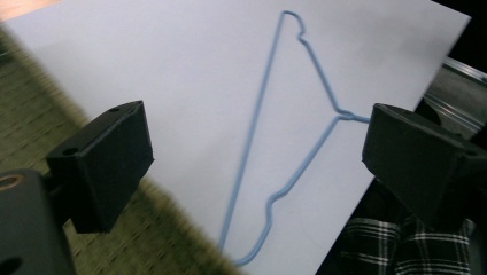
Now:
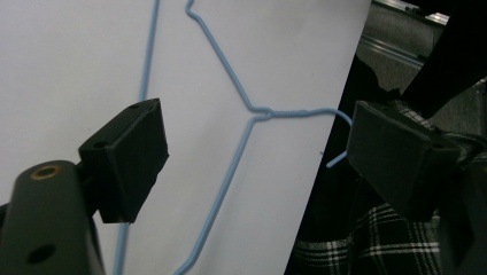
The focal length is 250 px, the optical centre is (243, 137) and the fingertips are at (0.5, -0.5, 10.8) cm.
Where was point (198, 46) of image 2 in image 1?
[304, 62]
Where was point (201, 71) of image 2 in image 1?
[304, 79]
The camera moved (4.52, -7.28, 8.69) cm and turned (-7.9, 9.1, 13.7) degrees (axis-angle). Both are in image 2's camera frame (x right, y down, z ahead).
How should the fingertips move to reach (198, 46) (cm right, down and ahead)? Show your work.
Same point in image 1: (304, 62)
Lens distortion: small
With the camera's turn undone = (304, 62) rotated by (7.9, -9.1, -13.7) degrees = (242, 17)
Shift in x = 242 - 198 = 44 px
Pixels from centre = 242 - 243 = -1 px
Depth = (focal length * move right - pixels from centre * move ahead) / shift = (250 * 4.52 - (-1) * 8.69) / 44 = (1130 - (-8.69)) / 44 = 1138.69 / 44 = 25.9 cm
Right of the camera = (x - centre x) * depth / focal length = (198 - 243) * 25.9 / 250 = -4.7 cm
Down from the camera = (y - centre y) * depth / focal length = (46 - 137) * 25.9 / 250 = -9.4 cm
From the fingertips = (right, down, depth) - fingertips = (-4.7, -9.4, 25.9) - (0.5, -0.5, 10.8) = (-5.2, -8.9, 15.1) cm
Would the fingertips close on that exact spot? no
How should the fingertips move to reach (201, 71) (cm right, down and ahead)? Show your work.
Same point in image 1: (304, 79)
Lens distortion: small
With the camera's turn undone = (304, 79) rotated by (7.9, -9.1, -13.7) degrees = (245, 35)
Shift in x = 245 - 201 = 44 px
Pixels from centre = 245 - 243 = 2 px
Depth = (focal length * move right - pixels from centre * move ahead) / shift = (250 * 4.52 - 2 * 8.69) / 44 = (1130 - 17.38) / 44 = 1112.62 / 44 = 25.3 cm
Right of the camera = (x - centre x) * depth / focal length = (201 - 243) * 25.3 / 250 = -4.3 cm
Down from the camera = (y - centre y) * depth / focal length = (71 - 137) * 25.3 / 250 = -6.7 cm
From the fingertips = (right, down, depth) - fingertips = (-4.3, -6.7, 25.3) - (0.5, -0.5, 10.8) = (-4.8, -6.2, 14.5) cm
Would the fingertips close on that exact spot? no
